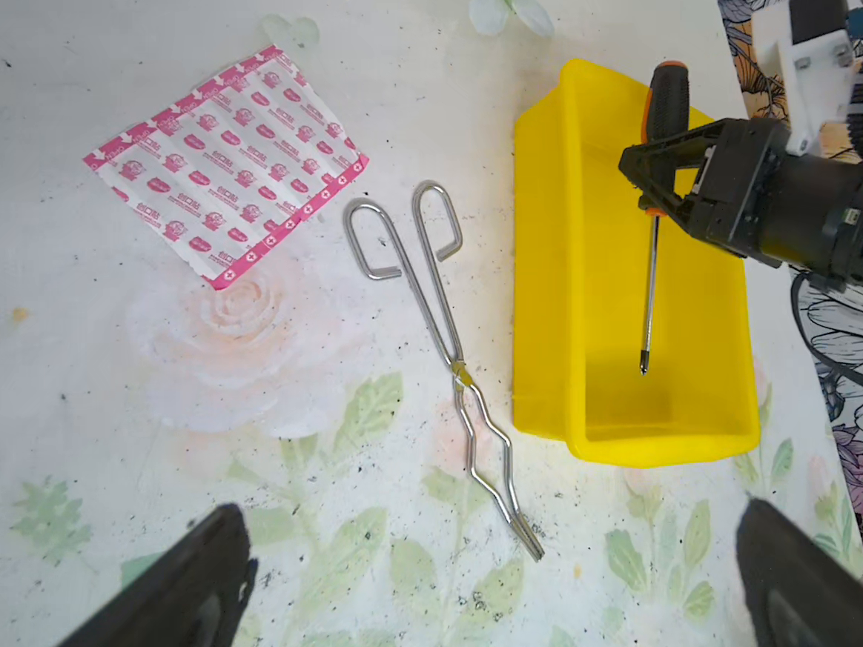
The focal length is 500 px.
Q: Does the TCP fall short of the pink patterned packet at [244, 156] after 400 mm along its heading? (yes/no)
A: No
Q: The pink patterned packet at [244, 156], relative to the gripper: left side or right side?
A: left
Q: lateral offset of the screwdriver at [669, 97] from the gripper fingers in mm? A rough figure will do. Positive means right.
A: 119
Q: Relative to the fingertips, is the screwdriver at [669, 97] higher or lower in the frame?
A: Higher
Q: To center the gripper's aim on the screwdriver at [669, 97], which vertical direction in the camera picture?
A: up
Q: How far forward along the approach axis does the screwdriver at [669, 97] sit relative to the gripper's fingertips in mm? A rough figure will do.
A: 278
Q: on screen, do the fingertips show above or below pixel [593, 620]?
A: Above
